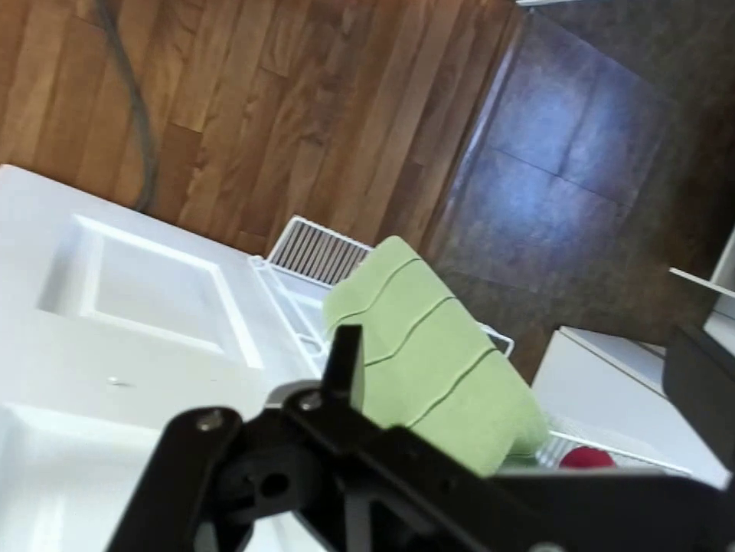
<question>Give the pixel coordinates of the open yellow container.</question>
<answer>No open yellow container visible</answer>
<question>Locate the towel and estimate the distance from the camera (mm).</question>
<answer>429,360, 514 mm</answer>
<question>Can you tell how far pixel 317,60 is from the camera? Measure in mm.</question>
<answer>Roughly 1064 mm</answer>
